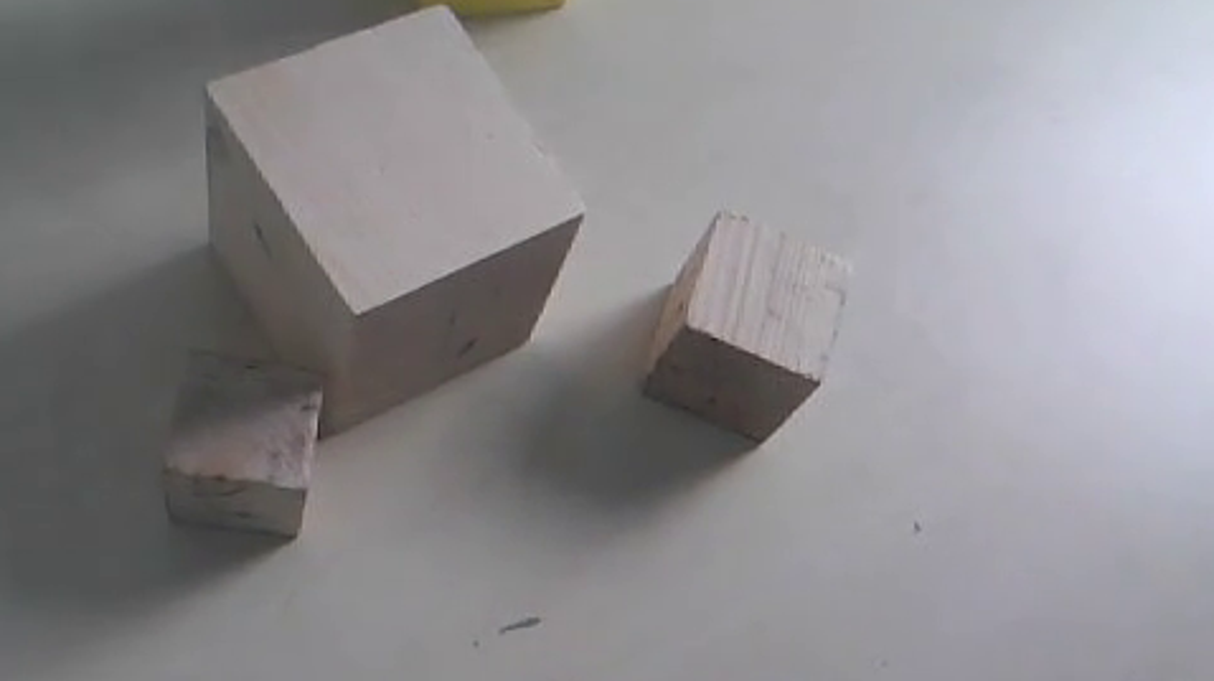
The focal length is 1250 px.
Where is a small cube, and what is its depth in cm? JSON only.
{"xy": [747, 331], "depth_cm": 39.6}
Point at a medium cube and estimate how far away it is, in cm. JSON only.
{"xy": [392, 217], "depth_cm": 34.6}
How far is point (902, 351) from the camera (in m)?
0.471
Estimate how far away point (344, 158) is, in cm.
34.8
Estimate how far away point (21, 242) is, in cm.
40.0
